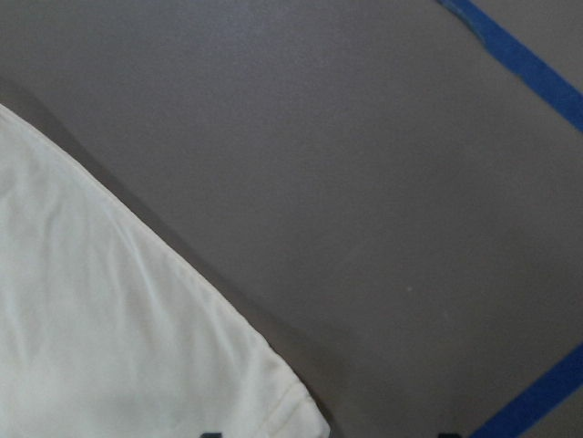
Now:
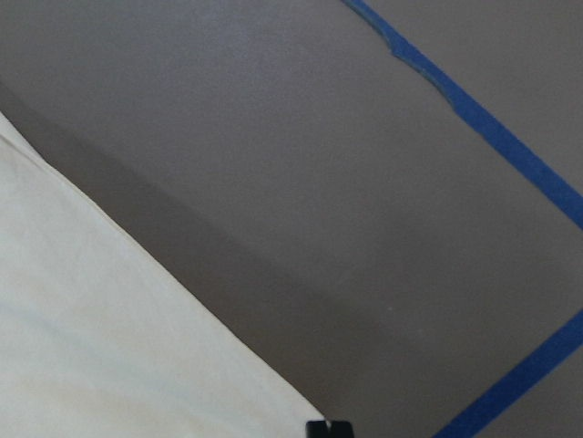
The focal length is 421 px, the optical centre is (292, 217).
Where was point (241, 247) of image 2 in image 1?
[233, 221]
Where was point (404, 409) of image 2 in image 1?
[426, 408]
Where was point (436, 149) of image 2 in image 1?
[464, 98]
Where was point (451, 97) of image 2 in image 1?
[481, 34]
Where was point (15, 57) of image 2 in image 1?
out of view
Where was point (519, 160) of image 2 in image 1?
[566, 107]
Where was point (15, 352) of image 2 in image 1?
out of view
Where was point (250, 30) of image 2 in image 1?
out of view
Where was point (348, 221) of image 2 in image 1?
[358, 187]
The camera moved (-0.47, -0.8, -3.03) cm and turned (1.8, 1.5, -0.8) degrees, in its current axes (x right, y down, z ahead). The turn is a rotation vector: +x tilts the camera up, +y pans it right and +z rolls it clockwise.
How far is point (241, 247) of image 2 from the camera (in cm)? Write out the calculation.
In image 1: (233, 221)
Lens distortion: small
Without the rotation = (233, 221) rotated by (-1.8, -1.5, 0.8) degrees = (222, 233)
Parallax in x = 222 - 241 = -19 px
Pixels from centre = 222 - 292 = -70 px
Depth = (focal length · move right - pixels from centre · move ahead) / parallax = (421 · (-0.47) - (-70) · (-3.03)) / (-19) = (-197.87 - 212.1) / (-19) = -409.97 / (-19) = 21.6 cm
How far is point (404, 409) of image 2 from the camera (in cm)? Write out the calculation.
In image 1: (426, 408)
Lens distortion: small
Without the rotation = (426, 408) rotated by (-1.8, -1.5, 0.8) degrees = (413, 424)
Parallax in y = 424 - 409 = 15 px
Pixels from centre = 424 - 217 = 207 px
Depth = (focal length · move down - pixels from centre · move ahead) / parallax = (421 · (-0.8) - 207 · (-3.03)) / 15 = (-336.8 - (-627.21)) / 15 = 290.41 / 15 = 19.4 cm
